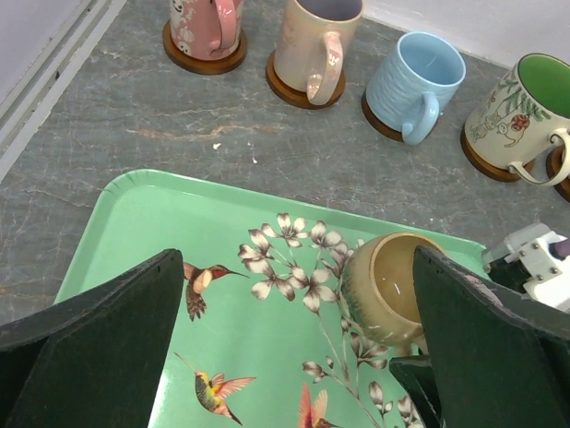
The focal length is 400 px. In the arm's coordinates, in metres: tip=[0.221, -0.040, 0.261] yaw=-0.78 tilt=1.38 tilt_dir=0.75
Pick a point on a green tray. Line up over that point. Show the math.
Green tray: at (269, 339)
Spot straight below the gripper: (239, 354)
Error right in the image ≈ 0.028 m
Error up in the image ≈ 0.013 m
Image right, in the arm's axes = (cos(yaw), sin(yaw)) = (cos(-0.78), sin(-0.78)) = (0.711, -0.703)
Image up, in the arm's axes = (-sin(yaw), cos(yaw)) = (0.703, 0.711)
Move = error right · image right + error up · image up = 0.028 · (0.711, -0.703) + 0.013 · (0.703, 0.711) = (0.029, -0.010) m
New position = tip + move = (0.221, -0.040) + (0.029, -0.010) = (0.250, -0.050) m
Length of the move = √(0.029² + (-0.010)²) = 0.031 m
Already lined up (within 0.02 m)? 0.031 ≥ 0.02, so no
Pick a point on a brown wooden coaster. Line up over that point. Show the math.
Brown wooden coaster: at (204, 67)
Spot straight below the gripper: (239, 354)
Error right in the image ≈ -0.068 m
Error up in the image ≈ 0.338 m
Image right, in the arm's axes = (cos(yaw), sin(yaw)) = (cos(-0.78), sin(-0.78)) = (0.711, -0.703)
Image up, in the arm's axes = (-sin(yaw), cos(yaw)) = (0.703, 0.711)
Move = error right · image right + error up · image up = -0.068 · (0.711, -0.703) + 0.338 · (0.703, 0.711) = (0.189, 0.288) m
New position = tip + move = (0.221, -0.040) + (0.189, 0.288) = (0.410, 0.248) m
Length of the move = √(0.189² + 0.288²) = 0.344 m
Already lined up (within 0.02 m)? 0.344 ≥ 0.02, so no
